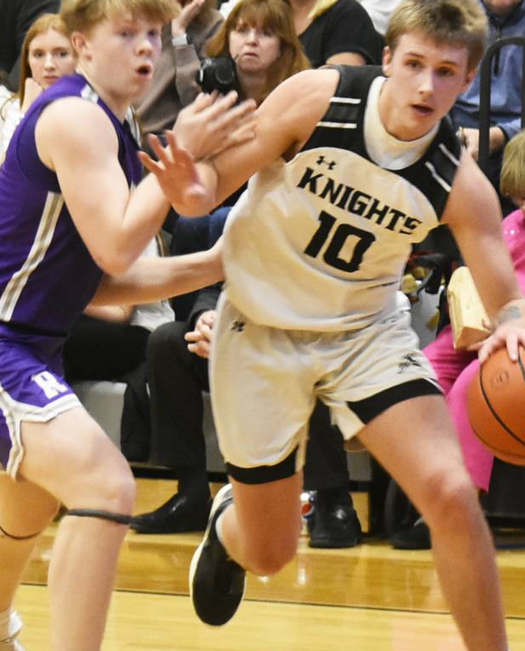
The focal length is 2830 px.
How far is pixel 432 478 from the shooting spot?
5953mm

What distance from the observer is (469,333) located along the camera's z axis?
395 inches

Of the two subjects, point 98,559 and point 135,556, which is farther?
point 135,556

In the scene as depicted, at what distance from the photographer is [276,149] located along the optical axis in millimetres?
6140

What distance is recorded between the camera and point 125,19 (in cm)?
588

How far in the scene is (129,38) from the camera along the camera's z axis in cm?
594

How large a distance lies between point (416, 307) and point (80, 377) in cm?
145

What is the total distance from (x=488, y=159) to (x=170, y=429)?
2.04 metres

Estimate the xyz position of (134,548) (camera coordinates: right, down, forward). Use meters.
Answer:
(-0.46, 0.80, 10.14)

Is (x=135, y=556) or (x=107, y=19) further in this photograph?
(x=135, y=556)

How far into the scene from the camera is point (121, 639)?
302 inches

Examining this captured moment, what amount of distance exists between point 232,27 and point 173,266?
504cm

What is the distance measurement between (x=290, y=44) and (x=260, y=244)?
5.02 m

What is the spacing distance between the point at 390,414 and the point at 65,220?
83cm

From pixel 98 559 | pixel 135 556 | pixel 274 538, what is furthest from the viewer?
pixel 135 556

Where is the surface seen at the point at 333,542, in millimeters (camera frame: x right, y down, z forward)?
(257, 785, 10217)

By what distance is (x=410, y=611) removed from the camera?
333 inches

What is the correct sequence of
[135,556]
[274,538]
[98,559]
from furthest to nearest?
[135,556], [274,538], [98,559]

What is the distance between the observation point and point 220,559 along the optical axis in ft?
23.8

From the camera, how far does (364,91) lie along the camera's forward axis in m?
6.23

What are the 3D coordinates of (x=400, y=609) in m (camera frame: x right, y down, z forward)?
(0.42, 0.86, 8.50)

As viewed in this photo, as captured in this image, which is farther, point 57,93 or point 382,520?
point 382,520

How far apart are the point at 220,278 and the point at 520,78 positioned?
614 cm
